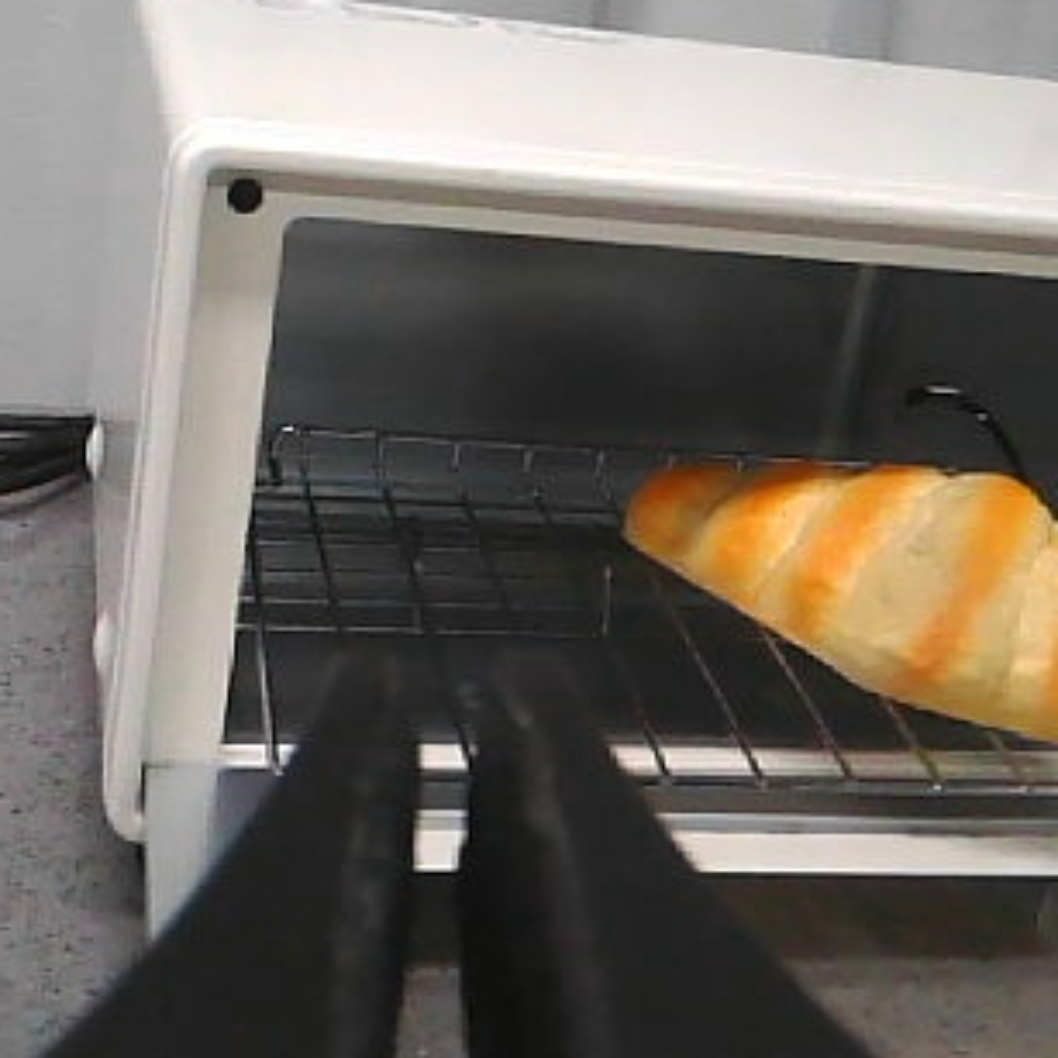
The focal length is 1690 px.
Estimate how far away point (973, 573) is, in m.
0.417
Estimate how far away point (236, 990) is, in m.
0.072
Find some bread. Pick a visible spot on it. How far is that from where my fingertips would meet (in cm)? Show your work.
Where the fingertips would meet: pixel (447, 775), depth ≈ 11.6 cm
Bread: pixel (939, 587), depth ≈ 41.6 cm
Ahead = object depth - fingertip depth = 41.6 - 11.6 = 30.0 cm
Right of the fingertips ≈ 11.9 cm
Down from the fingertips ≈ 3.9 cm
Distance = sqrt(ahead^2 + right^2 + down^2) = sqrt(30.0^2 + 11.9^2 + 3.9^2) = 32.5 cm
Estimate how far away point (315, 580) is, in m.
0.544
